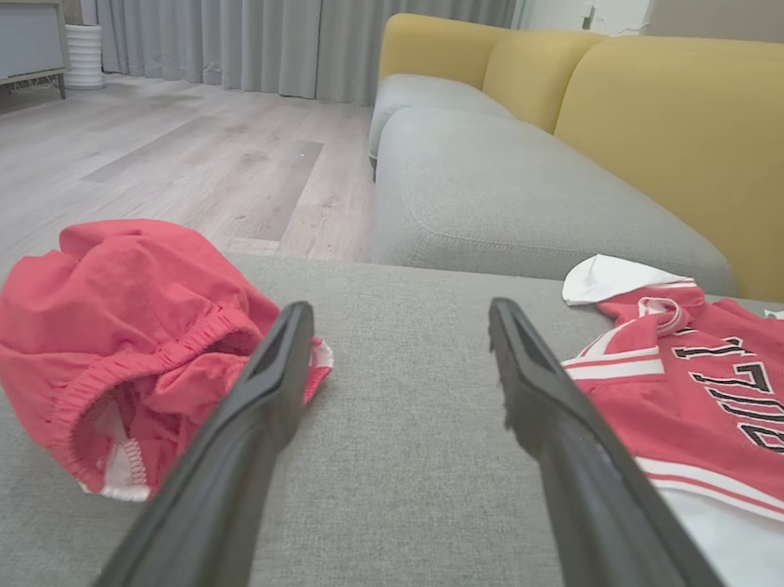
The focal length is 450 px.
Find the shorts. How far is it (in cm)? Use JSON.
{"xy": [120, 321], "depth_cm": 22.1}
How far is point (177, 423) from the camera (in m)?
0.234
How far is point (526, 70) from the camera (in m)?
1.937
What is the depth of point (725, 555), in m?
0.210
